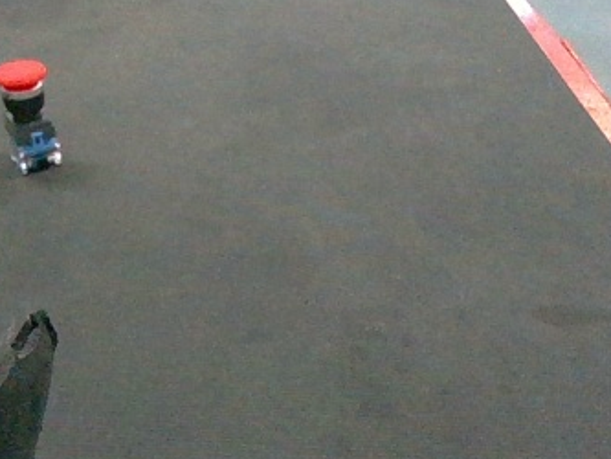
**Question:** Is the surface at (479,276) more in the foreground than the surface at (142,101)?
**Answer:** Yes

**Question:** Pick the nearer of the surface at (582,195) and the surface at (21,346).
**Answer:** The surface at (21,346)

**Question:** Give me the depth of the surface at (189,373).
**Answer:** 39.1 centimetres

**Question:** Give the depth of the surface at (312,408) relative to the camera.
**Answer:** 37.5 centimetres

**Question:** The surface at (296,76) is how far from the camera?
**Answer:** 73.2 centimetres

